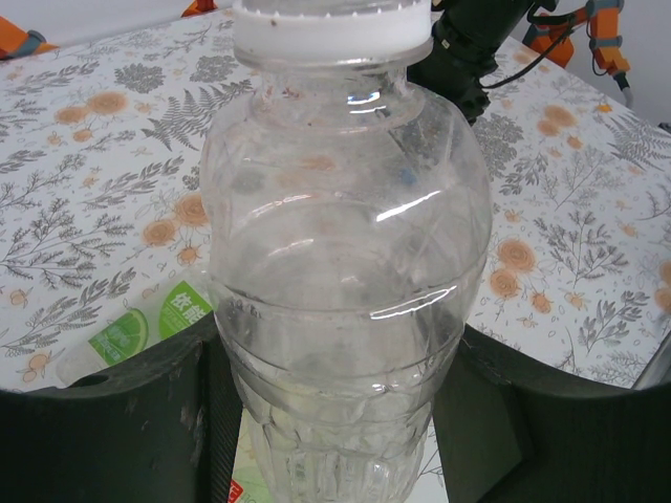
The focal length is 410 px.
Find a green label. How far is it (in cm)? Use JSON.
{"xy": [185, 306], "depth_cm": 28.4}
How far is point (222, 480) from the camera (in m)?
0.111
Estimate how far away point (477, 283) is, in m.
0.378
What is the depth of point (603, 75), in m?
0.680
